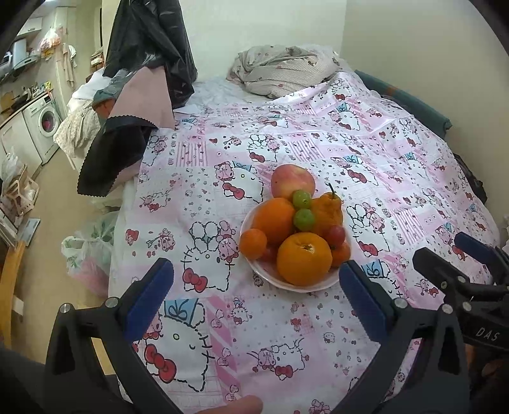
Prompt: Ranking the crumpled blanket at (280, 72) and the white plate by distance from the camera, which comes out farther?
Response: the crumpled blanket

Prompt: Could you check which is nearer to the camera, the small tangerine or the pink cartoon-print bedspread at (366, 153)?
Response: the small tangerine

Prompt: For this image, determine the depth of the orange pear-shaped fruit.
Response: approximately 0.295 m

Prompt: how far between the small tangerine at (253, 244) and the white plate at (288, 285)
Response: approximately 0.079 m

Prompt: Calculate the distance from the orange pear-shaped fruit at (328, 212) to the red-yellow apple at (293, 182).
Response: approximately 0.077 m

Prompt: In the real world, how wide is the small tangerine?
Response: approximately 0.040 m

